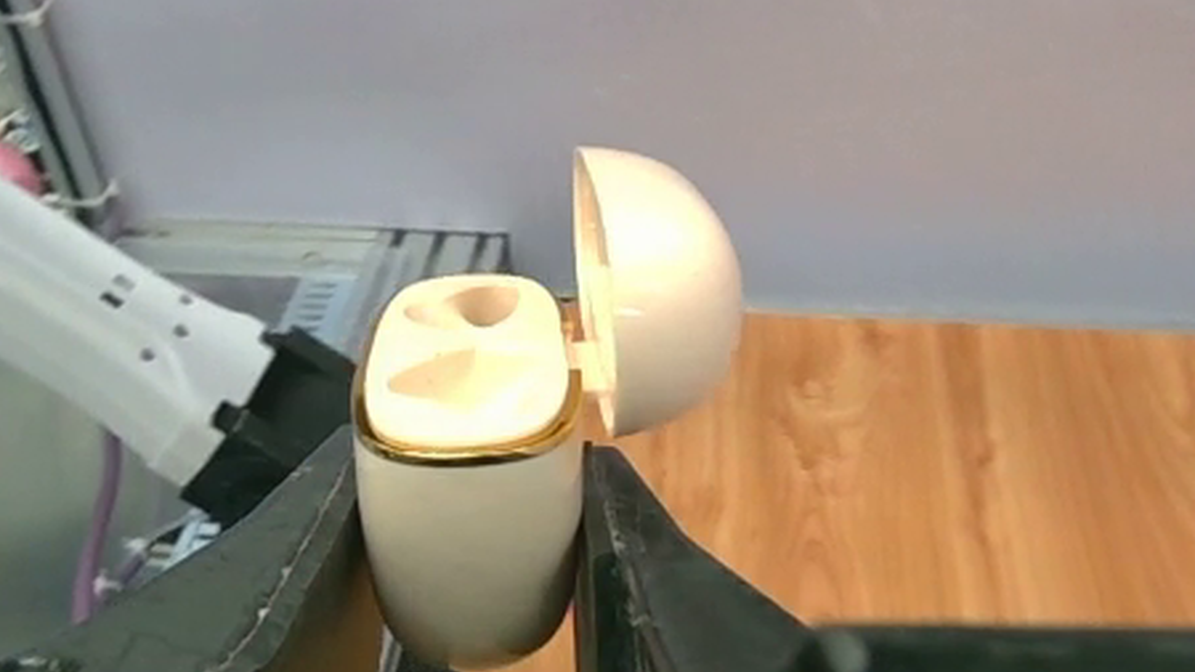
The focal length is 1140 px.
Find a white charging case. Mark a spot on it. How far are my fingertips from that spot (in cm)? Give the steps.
Where the fingertips would meet: pixel (481, 461), depth ≈ 14.9 cm
White charging case: pixel (487, 367), depth ≈ 10.9 cm
Ahead = object depth - fingertip depth = 10.9 - 14.9 = -4.0 cm
Right of the fingertips ≈ 0.2 cm
Down from the fingertips ≈ -1.4 cm
Straight-line distance = sqrt(ahead^2 + right^2 + down^2) = sqrt((-4.0)^2 + 0.2^2 + (-1.4)^2) = 4.2 cm
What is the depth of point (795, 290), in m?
0.779
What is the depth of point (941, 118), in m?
0.680
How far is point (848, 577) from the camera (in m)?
0.562
